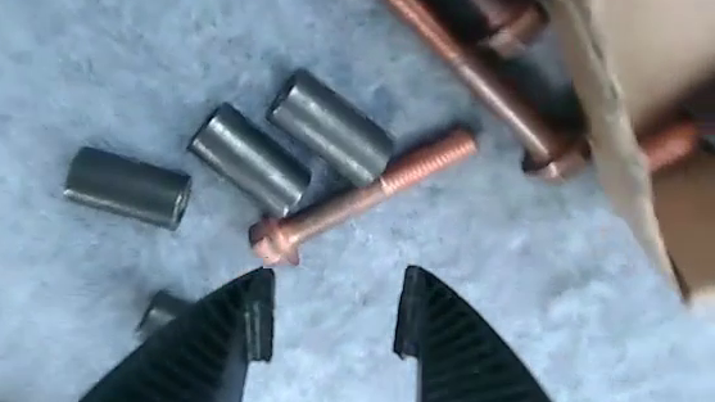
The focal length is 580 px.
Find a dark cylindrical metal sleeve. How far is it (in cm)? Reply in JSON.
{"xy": [308, 108], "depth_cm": 15.8}
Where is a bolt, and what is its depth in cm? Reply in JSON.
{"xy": [276, 239], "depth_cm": 18.2}
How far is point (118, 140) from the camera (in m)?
0.181
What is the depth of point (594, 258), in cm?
18.8
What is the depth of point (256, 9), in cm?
15.9
